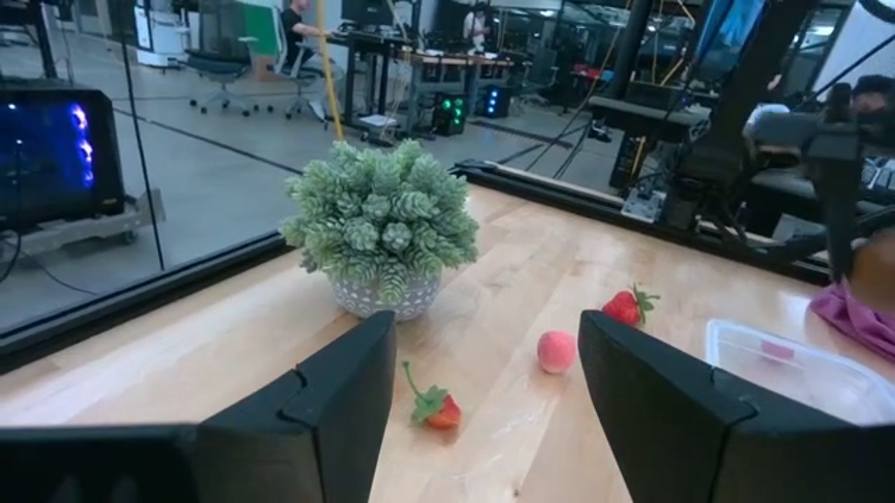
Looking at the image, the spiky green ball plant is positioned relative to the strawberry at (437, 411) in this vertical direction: up.
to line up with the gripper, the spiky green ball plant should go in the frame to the right.
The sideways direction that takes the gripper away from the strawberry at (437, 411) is right.
